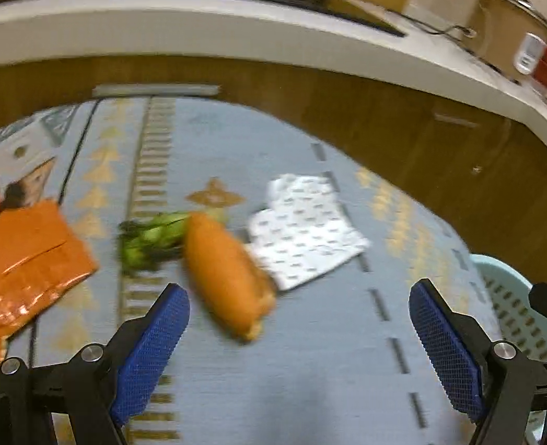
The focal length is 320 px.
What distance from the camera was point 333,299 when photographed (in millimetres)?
212

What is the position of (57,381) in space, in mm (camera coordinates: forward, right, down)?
(66, -60, 44)

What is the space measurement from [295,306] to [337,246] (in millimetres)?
57

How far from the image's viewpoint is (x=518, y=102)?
1.600 feet

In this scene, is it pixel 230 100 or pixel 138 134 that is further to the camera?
pixel 230 100

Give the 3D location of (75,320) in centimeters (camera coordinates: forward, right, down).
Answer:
(16.3, -12.1, 6.1)

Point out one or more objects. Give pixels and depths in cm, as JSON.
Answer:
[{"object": "blue patterned mat", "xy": [317, 404], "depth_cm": 16.4}, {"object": "white dotted wrapper", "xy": [306, 235], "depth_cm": 22.8}, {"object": "bread roll", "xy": [228, 274], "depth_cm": 17.7}]

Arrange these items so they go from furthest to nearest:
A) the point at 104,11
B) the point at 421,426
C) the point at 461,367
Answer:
1. the point at 104,11
2. the point at 421,426
3. the point at 461,367

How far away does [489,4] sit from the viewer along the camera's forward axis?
58.4cm

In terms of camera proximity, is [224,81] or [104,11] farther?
[224,81]

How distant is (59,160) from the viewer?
23.4 cm

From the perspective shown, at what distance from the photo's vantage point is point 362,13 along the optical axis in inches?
17.25

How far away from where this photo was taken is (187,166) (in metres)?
0.262

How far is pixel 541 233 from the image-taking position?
0.547 meters

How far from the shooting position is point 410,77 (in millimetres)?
387

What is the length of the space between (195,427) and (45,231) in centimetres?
15.6

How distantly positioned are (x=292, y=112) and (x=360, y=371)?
1.077 ft

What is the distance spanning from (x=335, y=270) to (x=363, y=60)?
0.273 m
